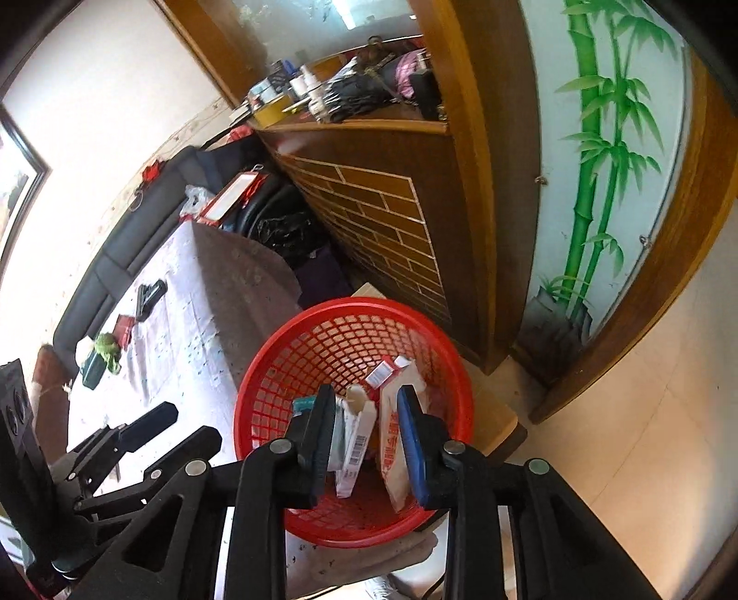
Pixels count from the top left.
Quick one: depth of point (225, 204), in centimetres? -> About 105.0 cm.
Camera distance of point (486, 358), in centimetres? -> I'd say 76.3 cm.
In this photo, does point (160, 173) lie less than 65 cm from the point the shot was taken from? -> No
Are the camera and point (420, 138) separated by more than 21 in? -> No
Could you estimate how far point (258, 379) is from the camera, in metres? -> Close to 0.257 m.
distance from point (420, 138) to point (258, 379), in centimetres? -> Straight line: 34.6 cm.
